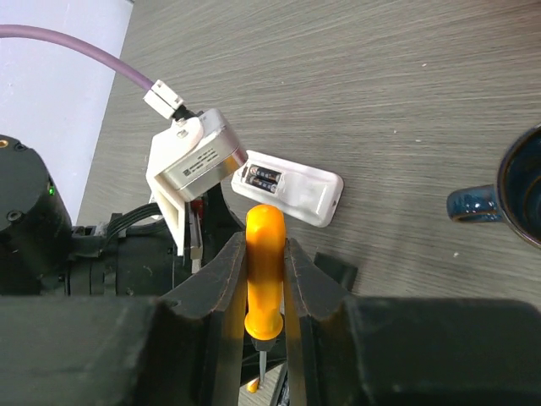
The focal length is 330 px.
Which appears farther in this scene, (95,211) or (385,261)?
(95,211)

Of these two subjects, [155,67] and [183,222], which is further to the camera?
[155,67]

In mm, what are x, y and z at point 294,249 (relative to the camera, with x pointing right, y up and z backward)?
(8, -17, -121)

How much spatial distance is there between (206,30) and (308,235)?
37.5cm

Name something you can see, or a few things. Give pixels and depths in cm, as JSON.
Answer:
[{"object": "screwdriver", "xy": [264, 270], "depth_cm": 13.3}, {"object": "dark blue mug", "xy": [516, 191], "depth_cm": 17.6}, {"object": "white remote control", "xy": [292, 188], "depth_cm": 30.8}]

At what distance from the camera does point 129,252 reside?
0.195m

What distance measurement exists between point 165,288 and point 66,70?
2.358ft

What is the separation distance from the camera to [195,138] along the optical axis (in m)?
0.163

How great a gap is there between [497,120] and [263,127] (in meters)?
0.227

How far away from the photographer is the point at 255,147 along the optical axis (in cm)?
38.0

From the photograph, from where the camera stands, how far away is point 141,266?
0.194m

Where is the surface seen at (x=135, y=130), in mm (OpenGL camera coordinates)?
(-247, 130, -597)

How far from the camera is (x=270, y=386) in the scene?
12.04 inches

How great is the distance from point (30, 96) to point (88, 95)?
11.2 centimetres

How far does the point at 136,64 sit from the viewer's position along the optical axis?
2.149 feet

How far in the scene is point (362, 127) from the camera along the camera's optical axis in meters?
0.294

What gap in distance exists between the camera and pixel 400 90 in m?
0.277

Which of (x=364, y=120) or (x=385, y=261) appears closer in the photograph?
(x=385, y=261)
